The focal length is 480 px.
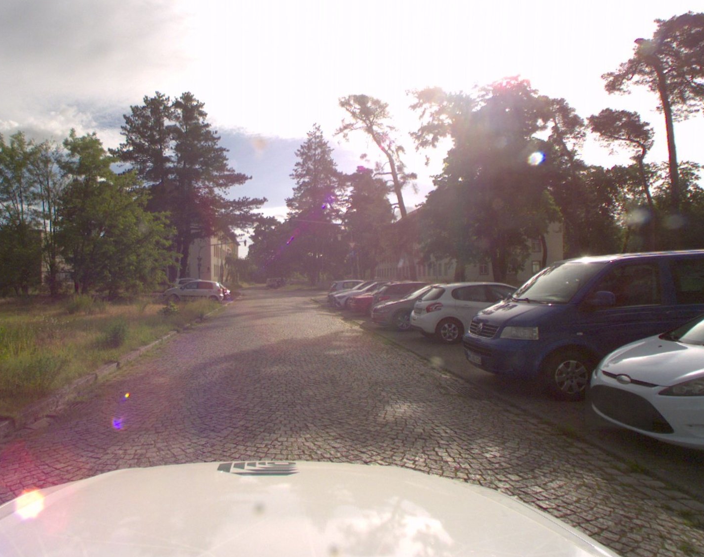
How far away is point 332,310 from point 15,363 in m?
19.3

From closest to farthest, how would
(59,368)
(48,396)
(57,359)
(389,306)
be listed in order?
(48,396) < (59,368) < (57,359) < (389,306)

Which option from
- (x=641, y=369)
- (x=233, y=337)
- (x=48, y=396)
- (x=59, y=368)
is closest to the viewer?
(x=641, y=369)

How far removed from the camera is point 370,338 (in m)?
13.5

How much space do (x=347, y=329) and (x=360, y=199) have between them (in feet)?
179

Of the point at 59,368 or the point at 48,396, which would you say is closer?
the point at 48,396

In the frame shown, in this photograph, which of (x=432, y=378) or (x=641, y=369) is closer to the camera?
(x=641, y=369)

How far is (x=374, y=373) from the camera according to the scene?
26.8 feet

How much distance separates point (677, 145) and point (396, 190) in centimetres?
1993

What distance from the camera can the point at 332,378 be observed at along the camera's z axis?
7.61 meters

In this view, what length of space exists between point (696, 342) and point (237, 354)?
22.8ft

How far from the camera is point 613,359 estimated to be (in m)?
5.73

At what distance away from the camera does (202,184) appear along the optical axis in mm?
50754

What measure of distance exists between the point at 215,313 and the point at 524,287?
16223 mm

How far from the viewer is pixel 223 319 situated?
60.6 ft

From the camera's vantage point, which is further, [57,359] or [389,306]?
[389,306]

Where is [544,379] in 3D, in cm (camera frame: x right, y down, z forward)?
(244, 132, 710)

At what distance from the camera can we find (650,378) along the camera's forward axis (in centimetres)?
513

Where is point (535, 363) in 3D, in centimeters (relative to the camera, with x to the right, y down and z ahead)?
(234, 112, 709)

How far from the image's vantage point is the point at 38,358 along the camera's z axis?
6.77 meters

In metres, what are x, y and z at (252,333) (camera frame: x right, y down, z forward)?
(-2.91, 1.54, 13.48)

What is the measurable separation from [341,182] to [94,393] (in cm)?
6745

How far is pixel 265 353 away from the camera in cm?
983
